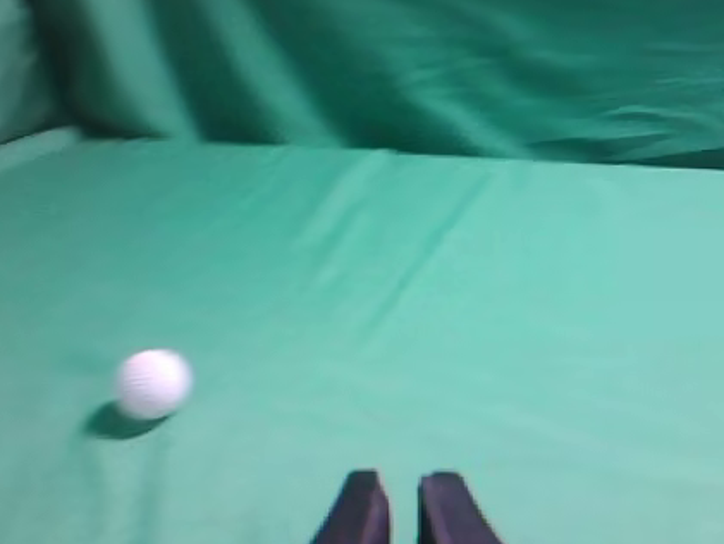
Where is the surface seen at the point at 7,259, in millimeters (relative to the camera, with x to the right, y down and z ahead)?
(-304, -11, 746)

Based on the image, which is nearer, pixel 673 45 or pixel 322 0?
pixel 673 45

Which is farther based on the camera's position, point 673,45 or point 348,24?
point 348,24

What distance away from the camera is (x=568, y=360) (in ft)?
1.57

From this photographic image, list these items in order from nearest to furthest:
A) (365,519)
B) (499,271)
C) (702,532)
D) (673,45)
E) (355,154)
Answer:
(365,519), (702,532), (499,271), (673,45), (355,154)

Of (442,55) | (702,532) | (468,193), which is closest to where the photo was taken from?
(702,532)

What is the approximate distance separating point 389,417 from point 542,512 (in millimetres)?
109

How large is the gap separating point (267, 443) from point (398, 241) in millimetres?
220

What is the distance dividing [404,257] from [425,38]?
0.744 ft

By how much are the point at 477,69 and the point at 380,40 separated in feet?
0.32

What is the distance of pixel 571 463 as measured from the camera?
1.349 feet

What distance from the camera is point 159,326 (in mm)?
601

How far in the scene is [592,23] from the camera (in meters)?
0.65

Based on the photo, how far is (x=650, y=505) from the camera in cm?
38.1

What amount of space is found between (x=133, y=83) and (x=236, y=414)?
0.54 metres

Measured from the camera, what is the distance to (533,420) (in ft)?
1.45

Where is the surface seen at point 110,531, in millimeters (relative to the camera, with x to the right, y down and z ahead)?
(-126, 131, 434)

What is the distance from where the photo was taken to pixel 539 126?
714 millimetres

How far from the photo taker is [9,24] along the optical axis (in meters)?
0.92

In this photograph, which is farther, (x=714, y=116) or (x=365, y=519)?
(x=714, y=116)

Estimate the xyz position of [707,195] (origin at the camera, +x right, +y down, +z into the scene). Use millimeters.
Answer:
(250, -55, 601)

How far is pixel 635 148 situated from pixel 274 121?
36.6 centimetres

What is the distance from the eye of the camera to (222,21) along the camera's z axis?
839 millimetres
